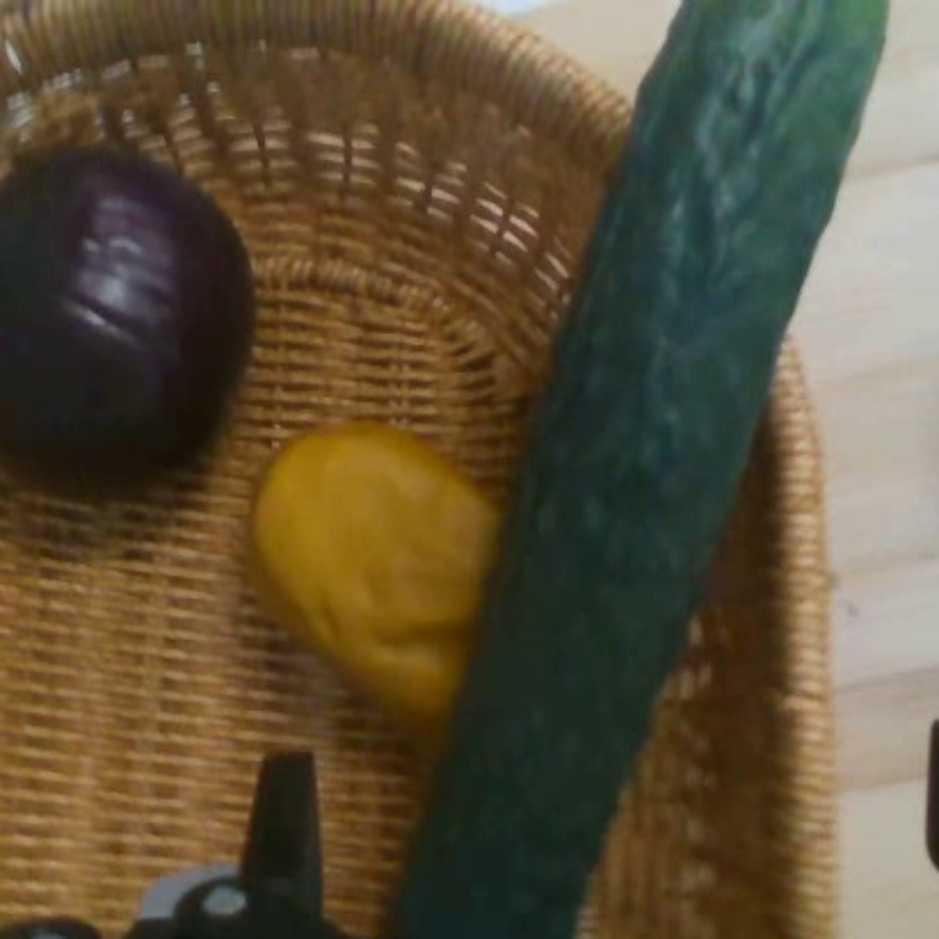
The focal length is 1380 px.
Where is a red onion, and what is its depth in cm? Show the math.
Pixel: (90, 309)
Edges: (16, 163), (146, 478)
Size in pixels = √((146 − 16)² + (478 − 163)²) = 341 px
Physical size ≈ 7.7 cm
Depth = focal length × physical size ÷ size in pixels = 1380 × 7.7 ÷ 341 = 31.2 cm
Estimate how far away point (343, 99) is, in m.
0.331
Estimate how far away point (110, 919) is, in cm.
33.8
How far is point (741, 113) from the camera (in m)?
0.231
